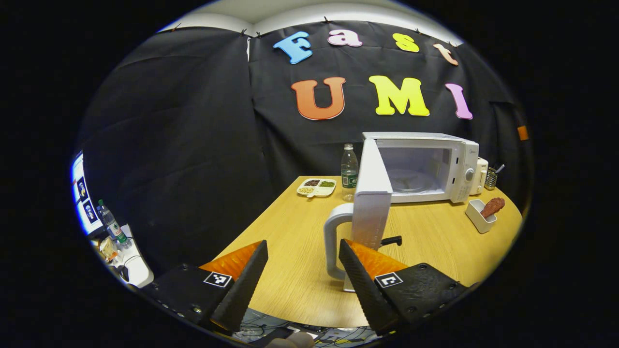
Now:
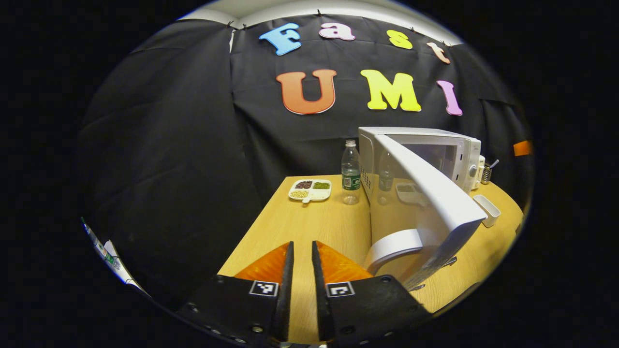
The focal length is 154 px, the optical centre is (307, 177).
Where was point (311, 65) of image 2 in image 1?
[322, 73]
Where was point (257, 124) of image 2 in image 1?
[274, 128]
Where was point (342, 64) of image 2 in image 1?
[350, 70]
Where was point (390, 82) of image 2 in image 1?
[398, 87]
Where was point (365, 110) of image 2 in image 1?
[373, 115]
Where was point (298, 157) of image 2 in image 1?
[310, 159]
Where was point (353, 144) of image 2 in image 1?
[350, 147]
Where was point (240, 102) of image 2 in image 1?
[259, 108]
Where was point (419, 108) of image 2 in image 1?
[427, 112]
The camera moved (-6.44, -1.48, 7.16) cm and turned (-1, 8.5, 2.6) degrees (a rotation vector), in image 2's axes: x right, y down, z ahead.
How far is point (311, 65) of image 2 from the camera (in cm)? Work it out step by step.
In image 1: (322, 73)
Lens distortion: too large to triangulate
Estimated depth ~ 59.6 cm
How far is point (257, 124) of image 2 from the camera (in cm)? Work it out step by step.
In image 1: (274, 128)
Lens distortion: too large to triangulate
Estimated depth ~ 69.0 cm
